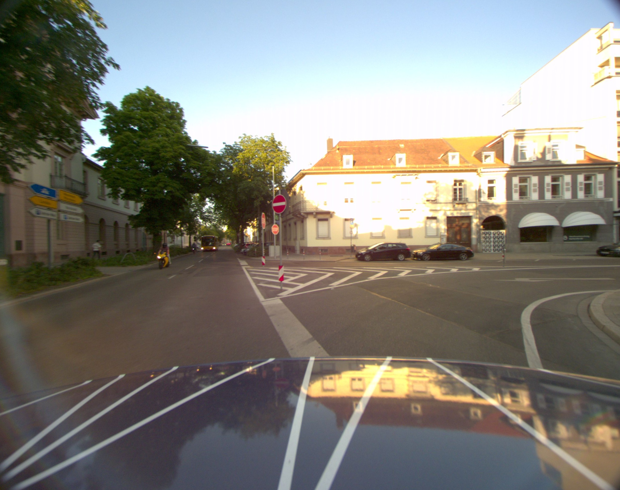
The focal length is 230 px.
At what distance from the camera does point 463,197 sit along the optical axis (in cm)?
2249

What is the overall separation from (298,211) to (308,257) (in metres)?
6.69

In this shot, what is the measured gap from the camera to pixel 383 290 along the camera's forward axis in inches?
304

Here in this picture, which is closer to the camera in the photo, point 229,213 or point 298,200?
point 298,200

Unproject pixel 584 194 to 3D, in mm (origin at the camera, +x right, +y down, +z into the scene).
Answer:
(28392, -5166, 23102)

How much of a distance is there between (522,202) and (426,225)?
930 centimetres

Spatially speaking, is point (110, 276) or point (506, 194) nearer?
point (110, 276)

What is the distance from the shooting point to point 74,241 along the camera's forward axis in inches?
753

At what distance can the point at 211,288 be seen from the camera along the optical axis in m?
8.52

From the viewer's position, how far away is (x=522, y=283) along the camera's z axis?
8936 mm

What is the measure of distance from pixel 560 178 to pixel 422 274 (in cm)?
2276

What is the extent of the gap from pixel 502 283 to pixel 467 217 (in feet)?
53.4

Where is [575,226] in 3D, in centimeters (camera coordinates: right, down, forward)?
(2839, -193, 2399)

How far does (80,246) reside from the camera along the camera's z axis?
19.9 meters

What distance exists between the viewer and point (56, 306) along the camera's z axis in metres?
6.63

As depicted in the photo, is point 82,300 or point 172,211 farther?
point 172,211

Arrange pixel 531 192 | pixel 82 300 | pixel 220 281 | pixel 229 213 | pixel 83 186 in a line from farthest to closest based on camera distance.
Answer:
pixel 229 213, pixel 531 192, pixel 83 186, pixel 220 281, pixel 82 300

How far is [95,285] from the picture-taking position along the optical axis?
10.0 meters

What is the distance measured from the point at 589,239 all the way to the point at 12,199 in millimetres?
46481

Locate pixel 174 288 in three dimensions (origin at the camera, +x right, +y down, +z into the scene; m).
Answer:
(-5.00, 1.62, 8.50)

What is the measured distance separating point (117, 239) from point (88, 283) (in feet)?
72.6

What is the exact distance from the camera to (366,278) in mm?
10449

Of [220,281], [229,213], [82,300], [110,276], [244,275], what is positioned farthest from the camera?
[229,213]
